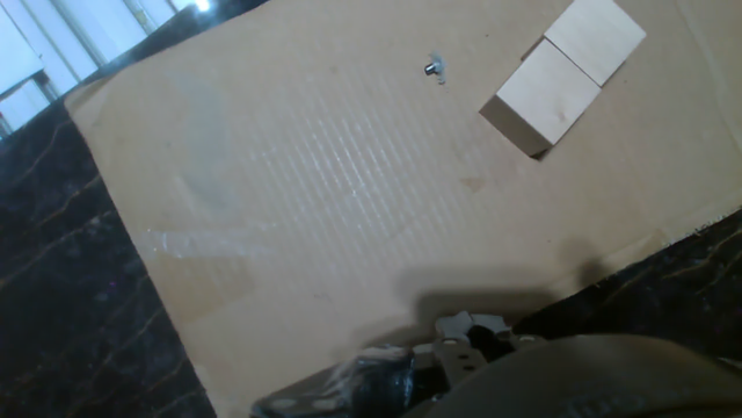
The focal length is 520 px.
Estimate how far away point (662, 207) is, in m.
0.391
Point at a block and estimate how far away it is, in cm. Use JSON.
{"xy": [547, 93], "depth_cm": 34.0}
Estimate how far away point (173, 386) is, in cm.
38.3
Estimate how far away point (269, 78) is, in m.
0.389
